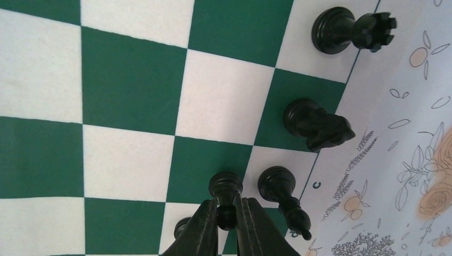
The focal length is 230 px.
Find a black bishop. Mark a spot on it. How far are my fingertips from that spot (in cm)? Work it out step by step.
Where the fingertips would meet: pixel (231, 211), depth: about 9.5 cm
Black bishop: pixel (280, 185), depth: about 11.0 cm
Ahead = object depth - fingertip depth = 11.0 - 9.5 = 1.5 cm
Right of the fingertips: about 2.4 cm
Down from the fingertips: about -0.7 cm
Straight-line distance = sqrt(ahead^2 + right^2 + down^2) = sqrt(1.5^2 + 2.4^2 + (-0.7)^2) = 2.9 cm
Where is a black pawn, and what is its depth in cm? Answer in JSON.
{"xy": [225, 184], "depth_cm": 10.8}
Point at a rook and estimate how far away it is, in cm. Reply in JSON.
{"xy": [347, 31], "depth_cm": 7.9}
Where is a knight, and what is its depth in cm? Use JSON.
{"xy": [315, 124], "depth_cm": 9.1}
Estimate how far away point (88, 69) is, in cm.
8.4
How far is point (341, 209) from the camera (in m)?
0.14
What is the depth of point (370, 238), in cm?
16.0
